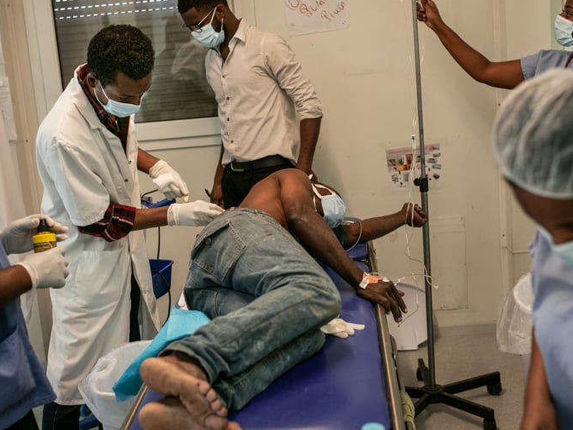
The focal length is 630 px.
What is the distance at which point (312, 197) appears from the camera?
2.29m

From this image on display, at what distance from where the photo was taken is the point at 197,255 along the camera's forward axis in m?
1.92

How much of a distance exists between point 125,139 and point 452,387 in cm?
160

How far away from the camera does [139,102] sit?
2.08 m

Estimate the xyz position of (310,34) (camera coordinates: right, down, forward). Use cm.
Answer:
(12, -87, 303)

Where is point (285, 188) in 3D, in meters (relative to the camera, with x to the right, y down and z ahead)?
(0.00, -0.09, 2.23)

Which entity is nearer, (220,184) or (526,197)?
(526,197)

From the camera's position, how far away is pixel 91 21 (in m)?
3.08

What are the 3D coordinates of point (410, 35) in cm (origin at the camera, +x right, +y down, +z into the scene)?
(60, -87, 303)

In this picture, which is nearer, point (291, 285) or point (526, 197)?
point (526, 197)

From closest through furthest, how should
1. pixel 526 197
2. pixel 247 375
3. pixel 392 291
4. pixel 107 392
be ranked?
pixel 526 197
pixel 247 375
pixel 107 392
pixel 392 291

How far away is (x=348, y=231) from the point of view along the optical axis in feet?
8.60

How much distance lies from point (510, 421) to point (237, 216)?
4.41 ft

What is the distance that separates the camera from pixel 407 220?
2.53m

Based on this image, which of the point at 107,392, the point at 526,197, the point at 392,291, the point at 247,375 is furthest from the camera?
the point at 392,291

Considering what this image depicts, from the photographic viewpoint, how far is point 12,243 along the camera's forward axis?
5.95 ft

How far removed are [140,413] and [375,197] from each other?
81.7 inches

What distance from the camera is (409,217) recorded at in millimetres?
2522

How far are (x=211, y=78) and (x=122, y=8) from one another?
607mm

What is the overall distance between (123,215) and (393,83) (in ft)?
5.21

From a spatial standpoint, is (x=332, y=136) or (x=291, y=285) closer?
(x=291, y=285)

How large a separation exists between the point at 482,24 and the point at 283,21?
95cm

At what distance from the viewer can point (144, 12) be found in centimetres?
306
